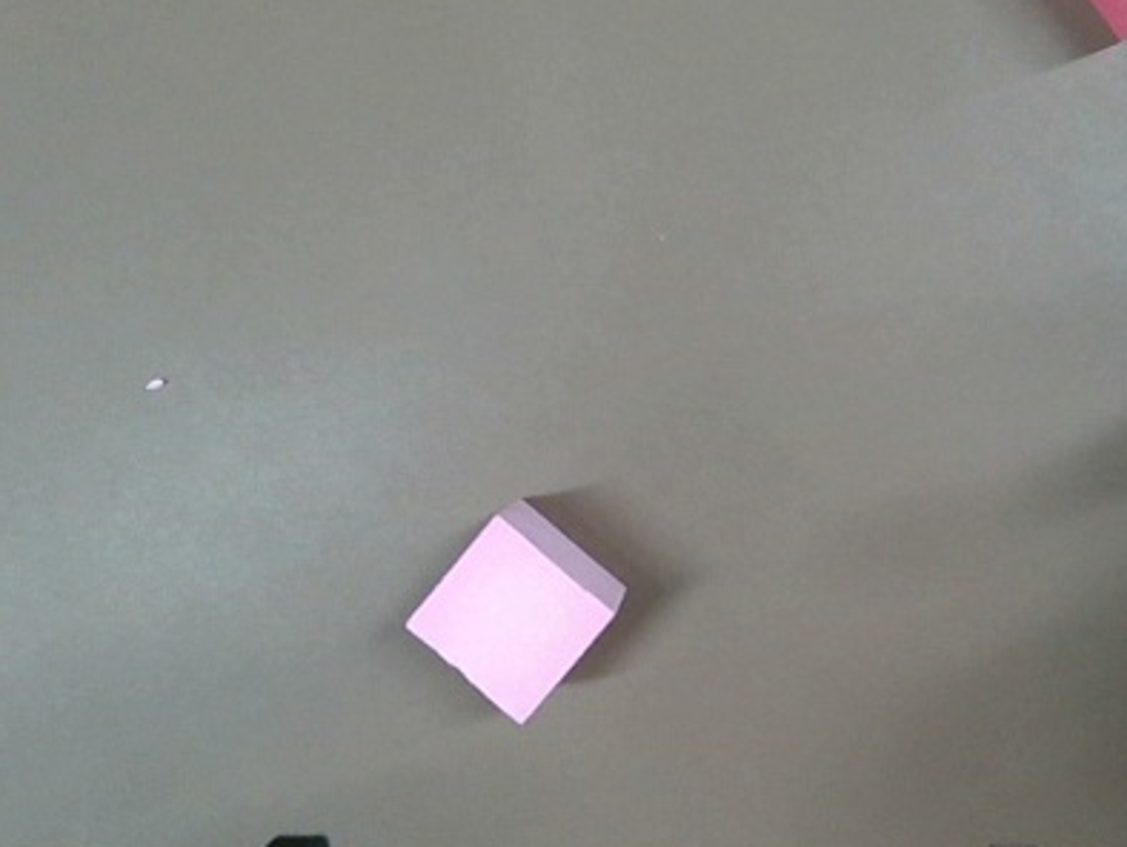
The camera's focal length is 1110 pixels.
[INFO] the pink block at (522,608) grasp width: 6.0 centimetres
